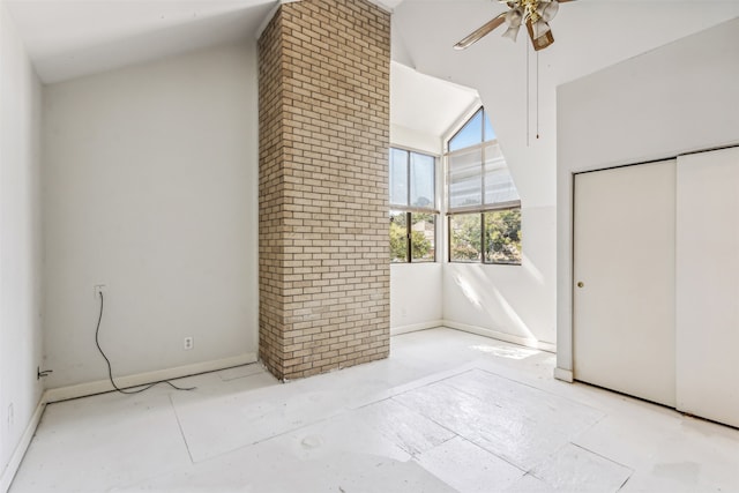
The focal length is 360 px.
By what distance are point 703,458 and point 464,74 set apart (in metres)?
4.06

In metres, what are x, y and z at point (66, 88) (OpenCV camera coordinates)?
(-2.62, -1.37, 3.08)

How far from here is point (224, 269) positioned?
3.88 m

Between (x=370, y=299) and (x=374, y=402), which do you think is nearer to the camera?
(x=374, y=402)

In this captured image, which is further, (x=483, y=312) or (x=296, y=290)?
(x=483, y=312)

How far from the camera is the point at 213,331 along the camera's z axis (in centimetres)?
381

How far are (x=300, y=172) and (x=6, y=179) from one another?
2.07 metres

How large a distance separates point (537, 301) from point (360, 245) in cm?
251

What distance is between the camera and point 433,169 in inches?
235

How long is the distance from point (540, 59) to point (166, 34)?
3506 millimetres

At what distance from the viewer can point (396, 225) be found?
551cm

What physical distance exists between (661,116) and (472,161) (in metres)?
2.75

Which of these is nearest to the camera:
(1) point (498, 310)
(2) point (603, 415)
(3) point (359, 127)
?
(2) point (603, 415)

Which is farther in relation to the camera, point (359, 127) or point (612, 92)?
point (359, 127)

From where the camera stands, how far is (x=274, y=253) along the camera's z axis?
364 cm

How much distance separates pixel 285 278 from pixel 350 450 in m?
1.68

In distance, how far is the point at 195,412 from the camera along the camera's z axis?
9.32 ft

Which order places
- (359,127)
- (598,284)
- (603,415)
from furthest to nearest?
1. (359,127)
2. (598,284)
3. (603,415)

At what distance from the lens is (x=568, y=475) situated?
206 cm

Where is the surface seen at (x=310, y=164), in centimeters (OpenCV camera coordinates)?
(-60, -83, 359)

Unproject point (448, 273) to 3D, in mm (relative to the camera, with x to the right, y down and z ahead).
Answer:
(1299, 436, 5852)

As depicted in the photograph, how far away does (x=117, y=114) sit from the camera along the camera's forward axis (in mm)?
3303

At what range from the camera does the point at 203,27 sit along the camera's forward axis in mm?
3252
